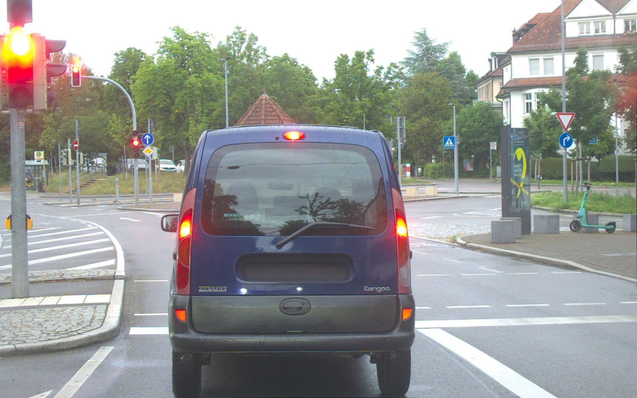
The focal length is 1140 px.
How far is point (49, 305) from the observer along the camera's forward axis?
13.0 meters

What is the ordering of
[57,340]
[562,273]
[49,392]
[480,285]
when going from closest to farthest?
[49,392], [57,340], [480,285], [562,273]

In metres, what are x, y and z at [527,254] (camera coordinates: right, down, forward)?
(3.77, 1.05, 20.36)

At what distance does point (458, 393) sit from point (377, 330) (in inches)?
45.2

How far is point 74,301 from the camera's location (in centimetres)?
1333

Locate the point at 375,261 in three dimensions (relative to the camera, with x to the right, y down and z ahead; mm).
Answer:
(373, 420, 7175)

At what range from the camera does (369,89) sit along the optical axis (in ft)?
257

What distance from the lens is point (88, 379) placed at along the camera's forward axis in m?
8.45

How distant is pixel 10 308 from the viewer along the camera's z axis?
43.0ft

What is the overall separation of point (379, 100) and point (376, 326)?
2792 inches

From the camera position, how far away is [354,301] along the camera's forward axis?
7111 mm

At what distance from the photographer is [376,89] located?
3134 inches

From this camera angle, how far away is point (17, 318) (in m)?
11.3

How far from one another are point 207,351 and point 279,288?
0.61m

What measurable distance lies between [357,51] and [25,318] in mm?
68236

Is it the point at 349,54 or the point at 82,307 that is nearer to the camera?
the point at 82,307

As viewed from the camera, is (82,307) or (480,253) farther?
(480,253)

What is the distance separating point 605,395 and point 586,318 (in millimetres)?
4384

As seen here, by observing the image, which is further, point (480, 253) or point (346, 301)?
point (480, 253)

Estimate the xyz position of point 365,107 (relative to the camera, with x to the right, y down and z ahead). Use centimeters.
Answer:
(331, -584, 7681)

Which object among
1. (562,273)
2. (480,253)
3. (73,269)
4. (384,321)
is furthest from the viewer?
(480,253)

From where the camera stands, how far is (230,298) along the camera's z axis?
7.06 m

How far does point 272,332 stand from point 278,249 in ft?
1.69
